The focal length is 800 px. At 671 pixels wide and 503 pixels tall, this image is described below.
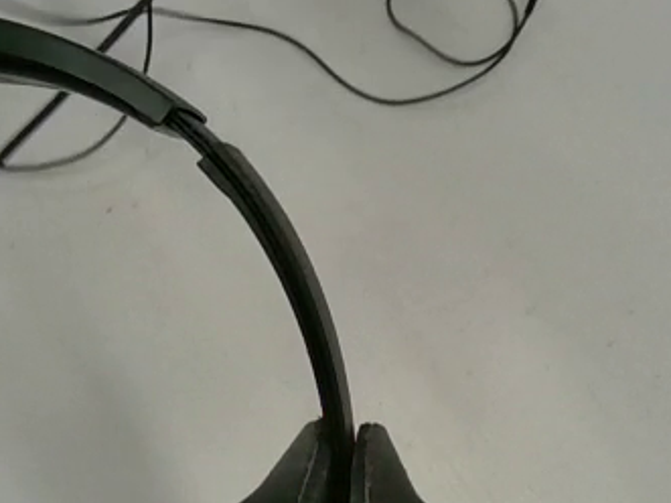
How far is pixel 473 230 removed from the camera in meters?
0.442

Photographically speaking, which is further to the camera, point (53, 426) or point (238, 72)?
point (238, 72)

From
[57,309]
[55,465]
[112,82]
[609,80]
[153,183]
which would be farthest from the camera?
[609,80]

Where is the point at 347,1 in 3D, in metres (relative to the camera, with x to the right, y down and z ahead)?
(0.008, -0.146, 0.491)

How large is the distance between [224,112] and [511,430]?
0.236 metres

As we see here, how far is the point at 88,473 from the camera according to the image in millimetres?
384

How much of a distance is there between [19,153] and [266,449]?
0.209m

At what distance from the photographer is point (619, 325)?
425mm

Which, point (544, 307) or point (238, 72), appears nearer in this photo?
point (544, 307)

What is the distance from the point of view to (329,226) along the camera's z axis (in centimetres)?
43.8

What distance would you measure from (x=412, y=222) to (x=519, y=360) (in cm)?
9.5

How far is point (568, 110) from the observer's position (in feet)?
1.549

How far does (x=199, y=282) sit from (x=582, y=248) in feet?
0.691

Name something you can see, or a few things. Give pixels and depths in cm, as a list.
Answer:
- headband (268, 222): 12.8 cm

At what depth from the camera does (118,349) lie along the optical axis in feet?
1.337

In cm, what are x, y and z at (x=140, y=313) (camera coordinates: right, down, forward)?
(-10.0, 3.3, 41.5)

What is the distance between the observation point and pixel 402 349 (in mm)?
414

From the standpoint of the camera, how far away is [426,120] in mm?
465
